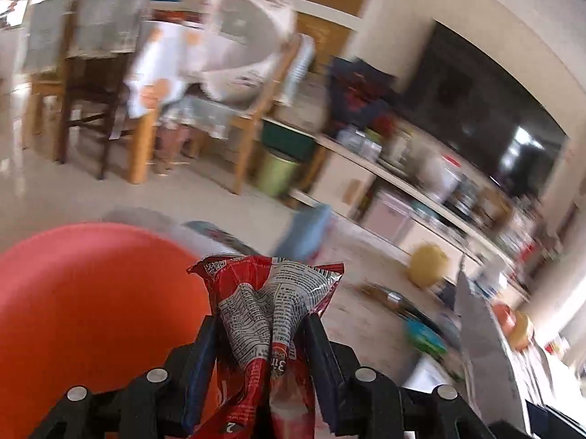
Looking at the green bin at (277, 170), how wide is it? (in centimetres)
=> Maybe 18.6 centimetres.
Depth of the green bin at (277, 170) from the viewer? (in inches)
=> Depth: 58.5 inches.
